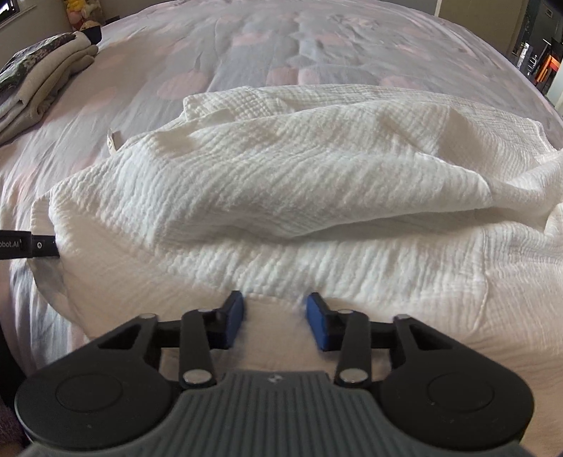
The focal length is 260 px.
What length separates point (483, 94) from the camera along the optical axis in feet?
1.028

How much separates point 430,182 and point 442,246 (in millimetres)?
49

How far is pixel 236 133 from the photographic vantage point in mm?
178

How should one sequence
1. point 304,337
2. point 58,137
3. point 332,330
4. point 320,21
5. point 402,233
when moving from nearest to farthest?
point 332,330, point 304,337, point 402,233, point 58,137, point 320,21

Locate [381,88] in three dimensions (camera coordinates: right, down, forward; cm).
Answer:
(12.4, -17.4, 28.0)

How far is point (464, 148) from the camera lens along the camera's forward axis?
0.211 metres

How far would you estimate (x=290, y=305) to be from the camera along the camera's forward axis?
0.137 m

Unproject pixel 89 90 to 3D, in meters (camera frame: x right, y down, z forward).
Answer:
(-0.335, -0.247, 0.331)

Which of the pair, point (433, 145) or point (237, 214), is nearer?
point (237, 214)

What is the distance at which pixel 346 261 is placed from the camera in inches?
6.41

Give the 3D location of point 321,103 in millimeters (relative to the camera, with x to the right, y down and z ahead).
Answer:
(42, -132, 257)

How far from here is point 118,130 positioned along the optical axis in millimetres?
259

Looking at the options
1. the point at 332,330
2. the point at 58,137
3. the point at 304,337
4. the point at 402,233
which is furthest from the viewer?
the point at 58,137

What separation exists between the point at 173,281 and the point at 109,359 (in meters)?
0.090

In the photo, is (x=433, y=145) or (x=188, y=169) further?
(x=433, y=145)

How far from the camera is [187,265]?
0.482ft

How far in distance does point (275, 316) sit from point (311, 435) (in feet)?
0.316

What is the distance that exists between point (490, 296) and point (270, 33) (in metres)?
0.510

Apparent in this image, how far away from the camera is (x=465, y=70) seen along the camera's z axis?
14.16 inches

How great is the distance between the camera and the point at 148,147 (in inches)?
6.01

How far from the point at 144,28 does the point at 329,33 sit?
1.712 ft

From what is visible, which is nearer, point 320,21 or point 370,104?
point 370,104

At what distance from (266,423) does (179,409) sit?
0.059ft
